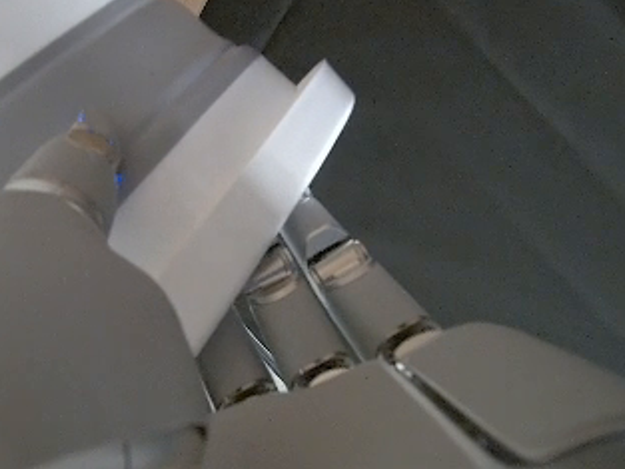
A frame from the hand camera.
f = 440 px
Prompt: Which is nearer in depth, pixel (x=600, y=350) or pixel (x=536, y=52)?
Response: pixel (x=536, y=52)

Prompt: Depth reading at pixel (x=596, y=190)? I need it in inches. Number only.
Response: 20.2

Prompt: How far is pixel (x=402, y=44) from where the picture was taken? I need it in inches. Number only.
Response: 20.1

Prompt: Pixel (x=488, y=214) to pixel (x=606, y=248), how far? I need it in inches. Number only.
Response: 4.1

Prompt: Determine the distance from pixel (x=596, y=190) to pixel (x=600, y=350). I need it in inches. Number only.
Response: 7.7

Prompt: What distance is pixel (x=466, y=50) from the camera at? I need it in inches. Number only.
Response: 19.3

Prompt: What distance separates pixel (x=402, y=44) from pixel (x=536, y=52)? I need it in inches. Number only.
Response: 4.5

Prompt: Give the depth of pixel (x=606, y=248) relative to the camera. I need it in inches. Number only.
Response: 21.2

